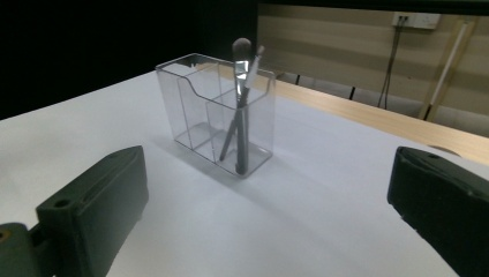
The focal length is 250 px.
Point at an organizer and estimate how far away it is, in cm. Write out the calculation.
Location: (197, 125)
Endpoints: (215, 58), (215, 163)
Apparent span = 163 - 58 = 105 px
Actual span ≈ 12.2 cm
Distance from the camera = focal length × actual span / apparent span = 250 × 12.2 / 105 = 29.0 cm
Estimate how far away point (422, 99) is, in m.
1.245
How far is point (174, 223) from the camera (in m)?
0.227
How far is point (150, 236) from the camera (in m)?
0.218
